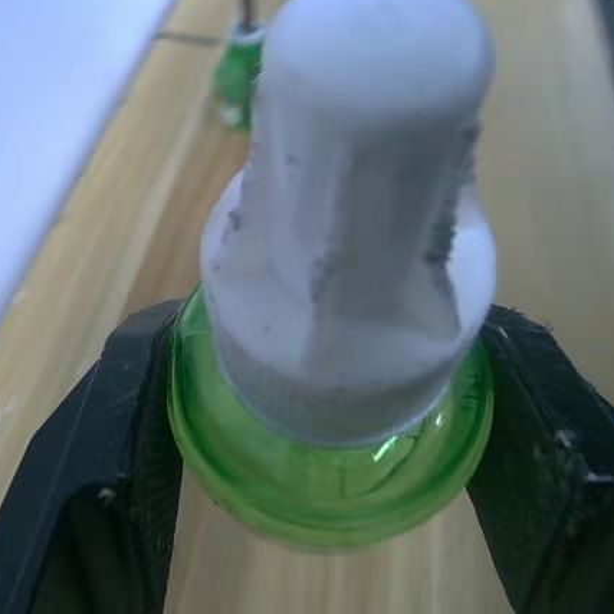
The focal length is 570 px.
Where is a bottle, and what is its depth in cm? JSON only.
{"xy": [331, 391], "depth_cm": 5.6}
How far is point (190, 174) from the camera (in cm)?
31.5
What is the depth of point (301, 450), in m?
0.066
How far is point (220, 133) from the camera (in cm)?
33.2
